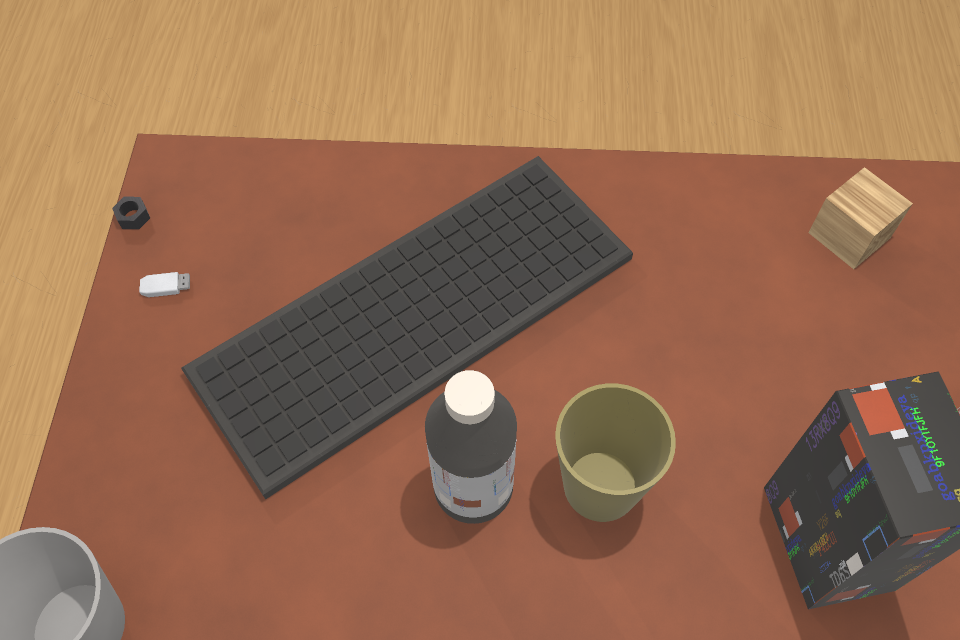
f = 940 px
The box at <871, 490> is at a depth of 53.6 cm.
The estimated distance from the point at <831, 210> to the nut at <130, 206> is 60.0 cm.
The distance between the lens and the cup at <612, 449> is 70.9 cm.
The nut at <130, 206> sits 83.2 cm from the camera.
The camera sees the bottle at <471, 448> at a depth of 58.7 cm.
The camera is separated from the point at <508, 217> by 81.2 cm.
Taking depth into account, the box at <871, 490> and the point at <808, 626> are 16.7 cm apart.
